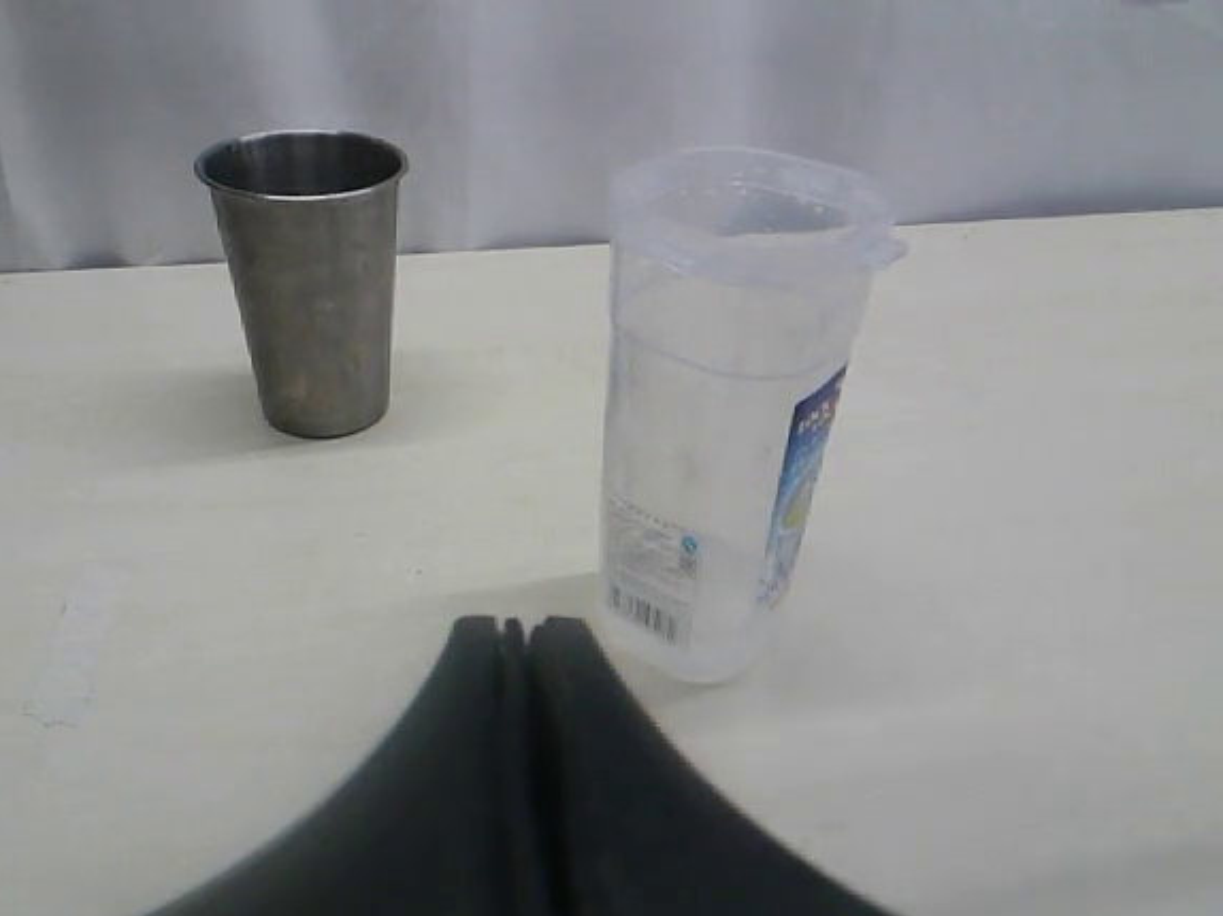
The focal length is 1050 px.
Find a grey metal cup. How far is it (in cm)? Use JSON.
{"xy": [307, 201], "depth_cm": 42.6}
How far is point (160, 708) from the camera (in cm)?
36.3
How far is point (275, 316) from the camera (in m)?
0.461
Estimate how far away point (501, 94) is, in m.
0.644
